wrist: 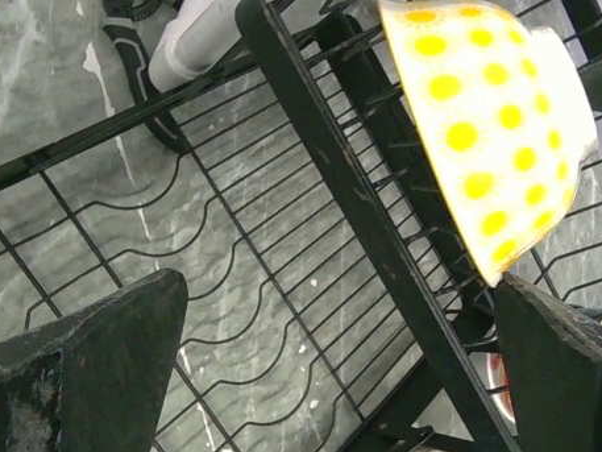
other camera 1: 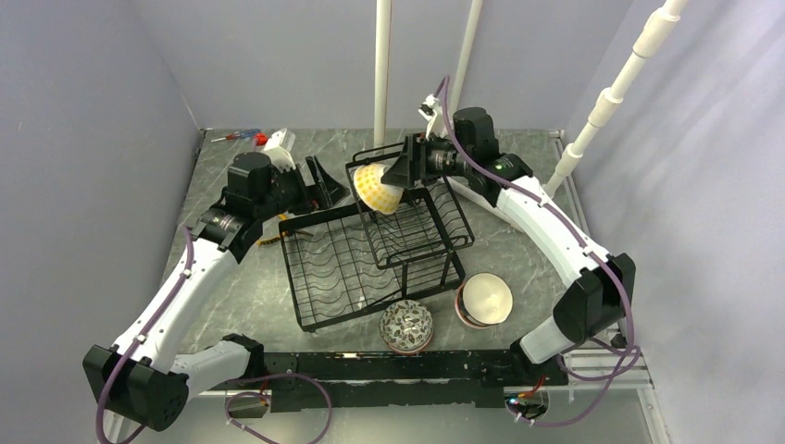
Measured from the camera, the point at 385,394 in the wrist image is 19 in away.
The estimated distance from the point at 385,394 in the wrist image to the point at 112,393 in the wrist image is 16 in.
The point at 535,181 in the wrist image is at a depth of 7 in.
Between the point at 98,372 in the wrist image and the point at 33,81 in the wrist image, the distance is 13 in.
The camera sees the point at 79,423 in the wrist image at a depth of 4 in.
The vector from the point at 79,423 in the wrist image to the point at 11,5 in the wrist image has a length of 14 in.
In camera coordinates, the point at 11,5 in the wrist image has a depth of 15 in.
